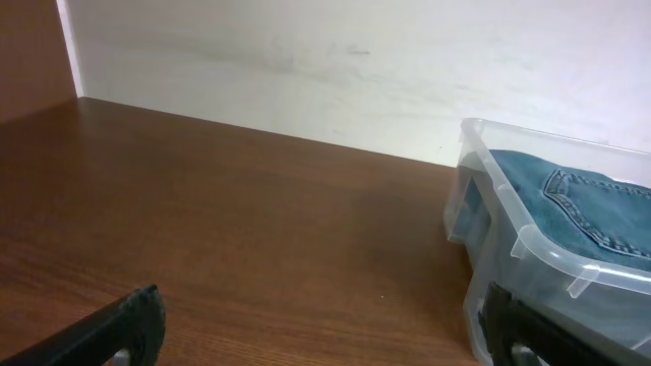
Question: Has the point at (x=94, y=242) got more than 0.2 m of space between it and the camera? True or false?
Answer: true

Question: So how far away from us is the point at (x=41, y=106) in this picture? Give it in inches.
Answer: 23.0 in

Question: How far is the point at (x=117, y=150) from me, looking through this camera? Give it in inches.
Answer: 19.7 in

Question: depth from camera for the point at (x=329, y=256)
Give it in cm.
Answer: 36.7 cm

